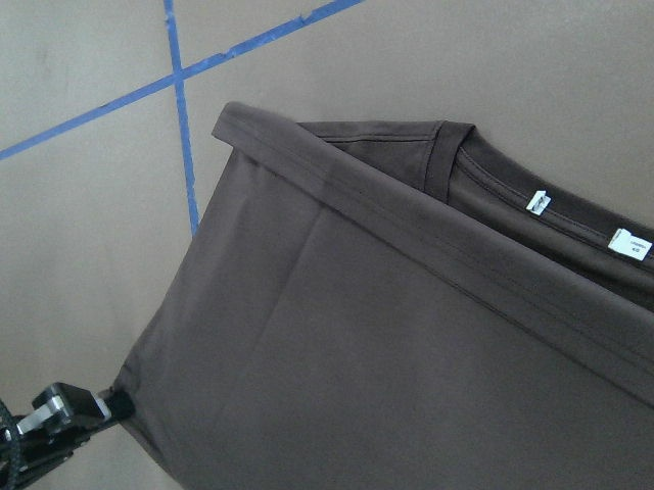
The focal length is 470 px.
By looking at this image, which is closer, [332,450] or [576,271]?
[576,271]

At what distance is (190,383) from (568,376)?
0.925 feet

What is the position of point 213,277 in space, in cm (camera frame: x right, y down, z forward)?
(-9.5, 2.8, 38.9)

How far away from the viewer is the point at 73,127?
471 millimetres

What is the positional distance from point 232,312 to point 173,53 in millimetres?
238

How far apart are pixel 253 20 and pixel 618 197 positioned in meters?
0.299

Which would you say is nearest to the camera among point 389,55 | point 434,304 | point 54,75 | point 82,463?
point 434,304

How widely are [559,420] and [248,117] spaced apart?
0.305 meters

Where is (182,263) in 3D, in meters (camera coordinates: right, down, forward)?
(-0.125, 0.017, 0.404)

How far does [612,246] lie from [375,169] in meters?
0.154

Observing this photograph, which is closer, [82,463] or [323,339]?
[323,339]

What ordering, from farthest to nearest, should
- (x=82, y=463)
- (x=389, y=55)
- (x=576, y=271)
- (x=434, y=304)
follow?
1. (x=82, y=463)
2. (x=389, y=55)
3. (x=434, y=304)
4. (x=576, y=271)

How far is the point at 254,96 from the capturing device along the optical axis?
1.251ft

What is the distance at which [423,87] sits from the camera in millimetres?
326

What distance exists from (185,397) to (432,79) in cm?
31.3

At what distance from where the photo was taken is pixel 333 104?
0.351 m

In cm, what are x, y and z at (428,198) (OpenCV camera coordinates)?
(6.7, -3.0, 31.8)

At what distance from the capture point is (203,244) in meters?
0.395

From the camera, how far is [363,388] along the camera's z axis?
32.6 centimetres

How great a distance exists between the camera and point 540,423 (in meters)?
0.281

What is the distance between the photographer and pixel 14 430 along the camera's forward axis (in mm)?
321

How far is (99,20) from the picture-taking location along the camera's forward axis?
46.6cm

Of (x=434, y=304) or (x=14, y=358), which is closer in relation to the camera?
(x=434, y=304)
